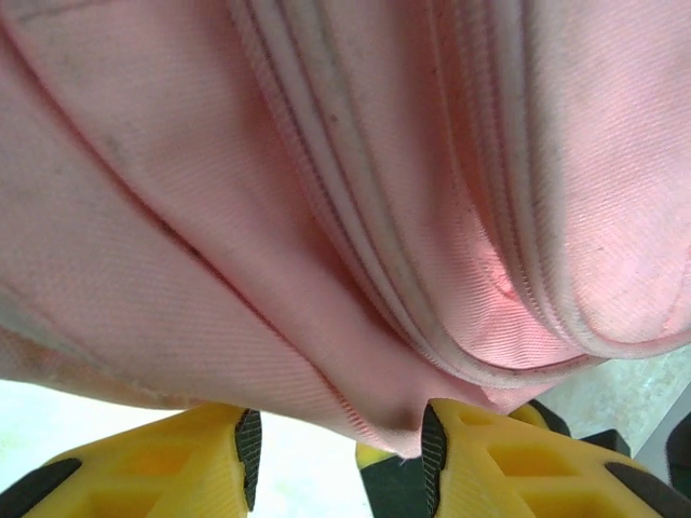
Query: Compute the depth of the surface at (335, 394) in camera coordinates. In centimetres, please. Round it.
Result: 8 cm.
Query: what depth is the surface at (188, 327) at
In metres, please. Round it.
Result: 0.06 m.
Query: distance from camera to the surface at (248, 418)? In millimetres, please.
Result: 84 mm.
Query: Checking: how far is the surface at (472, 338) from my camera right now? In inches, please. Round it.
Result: 4 in.
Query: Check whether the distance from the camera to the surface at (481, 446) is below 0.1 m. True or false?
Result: True.
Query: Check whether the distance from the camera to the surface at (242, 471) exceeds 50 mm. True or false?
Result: True.
